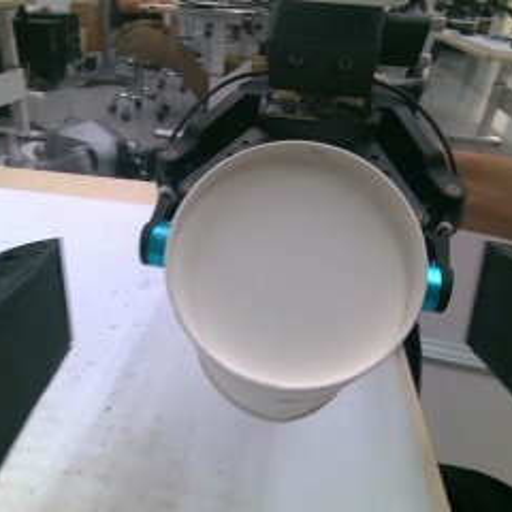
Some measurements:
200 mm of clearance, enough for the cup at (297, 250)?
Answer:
yes
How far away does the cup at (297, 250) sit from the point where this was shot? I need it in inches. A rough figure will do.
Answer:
5 in
